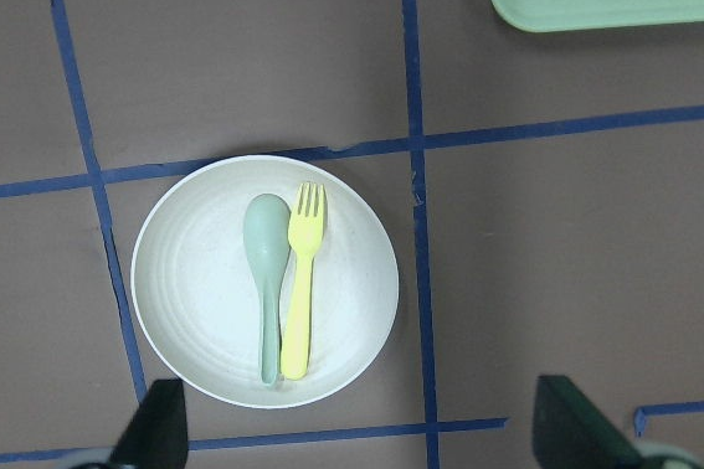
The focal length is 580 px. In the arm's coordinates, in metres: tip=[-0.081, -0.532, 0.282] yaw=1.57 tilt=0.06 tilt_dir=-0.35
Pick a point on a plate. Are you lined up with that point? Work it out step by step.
Plate: pixel (191, 283)
Spot straight below the gripper: (348, 206)
Error right in the picture ~ -0.124 m
Error up in the picture ~ -0.063 m
Picture right, in the arm's axes = (cos(yaw), sin(yaw)) = (cos(1.57), sin(1.57)) = (0.001, 1.000)
Picture up, in the arm's axes = (-sin(yaw), cos(yaw)) = (-1.000, 0.001)
Move = error right * picture right + error up * picture up = -0.124 * (0.001, 1.000) + (-0.063) * (-1.000, 0.001) = (0.063, -0.124) m
Goal = tip + move = (-0.081, -0.532) + (0.063, -0.124) = (-0.018, -0.656) m
Distance to move = sqrt(0.063**2 + (-0.124)**2) = 0.139 m
Lined up (within 0.02 m)? 0.139 >= 0.02, so no
